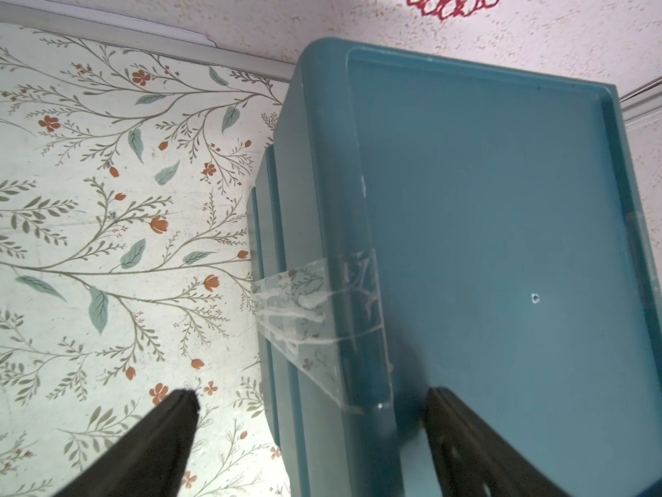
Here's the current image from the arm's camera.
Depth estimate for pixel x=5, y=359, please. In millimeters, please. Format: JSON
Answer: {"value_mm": 214}
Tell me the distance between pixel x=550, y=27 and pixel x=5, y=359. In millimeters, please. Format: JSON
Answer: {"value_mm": 662}
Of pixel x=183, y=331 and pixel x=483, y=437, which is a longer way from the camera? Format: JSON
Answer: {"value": "pixel x=183, y=331"}
